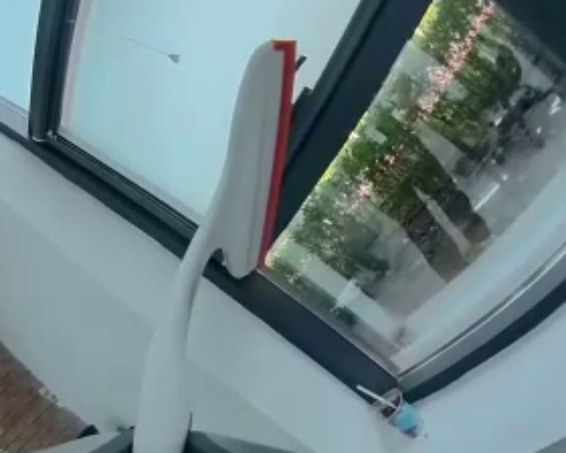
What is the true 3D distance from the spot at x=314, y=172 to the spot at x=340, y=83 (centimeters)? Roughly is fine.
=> 20 cm
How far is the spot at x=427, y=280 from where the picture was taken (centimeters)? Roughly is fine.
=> 84 cm
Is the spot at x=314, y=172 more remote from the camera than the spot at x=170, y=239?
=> no
